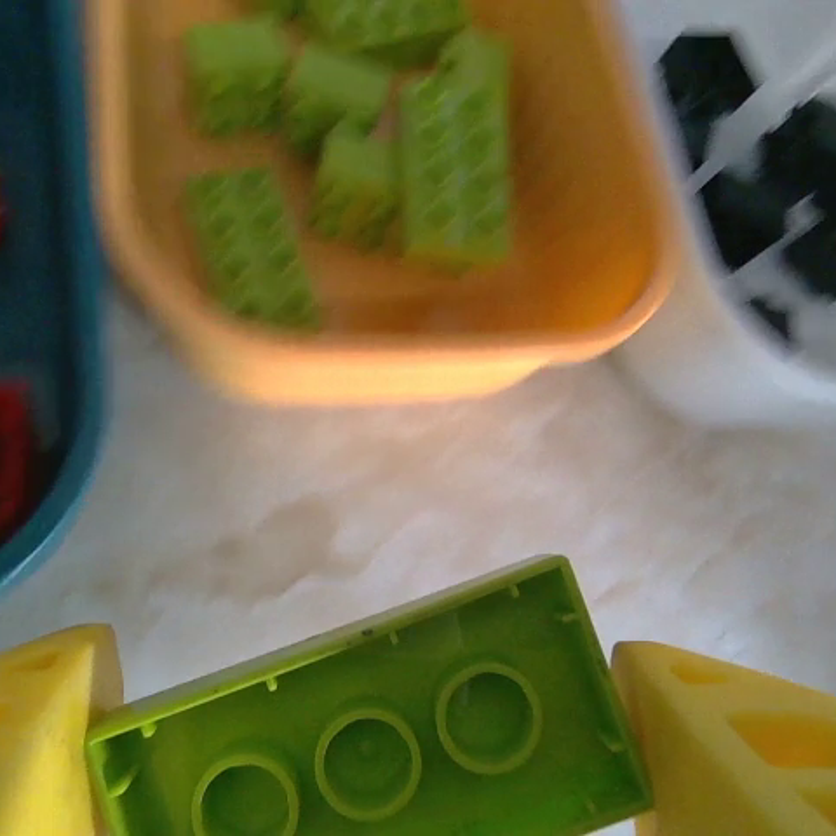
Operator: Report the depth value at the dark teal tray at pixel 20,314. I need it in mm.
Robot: 207 mm.
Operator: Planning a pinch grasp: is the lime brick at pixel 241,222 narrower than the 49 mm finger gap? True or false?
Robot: True.
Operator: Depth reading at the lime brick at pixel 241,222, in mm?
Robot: 226 mm.
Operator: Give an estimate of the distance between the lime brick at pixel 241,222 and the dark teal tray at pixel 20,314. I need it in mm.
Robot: 75 mm.
